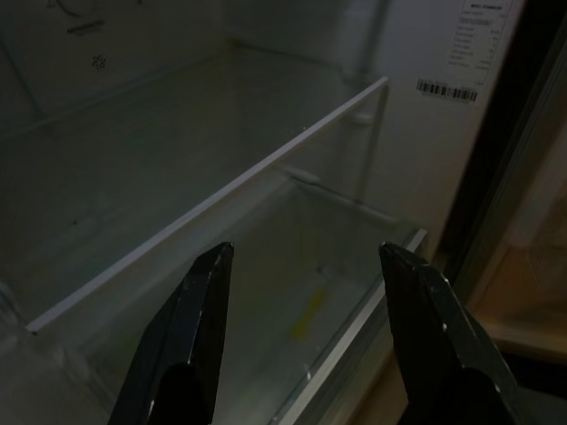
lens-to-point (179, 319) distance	3 inches.
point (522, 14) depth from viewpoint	12 inches.
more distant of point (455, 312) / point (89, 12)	Point (89, 12).
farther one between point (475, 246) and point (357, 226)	Point (357, 226).
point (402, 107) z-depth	17 inches.
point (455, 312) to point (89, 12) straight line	19 inches.
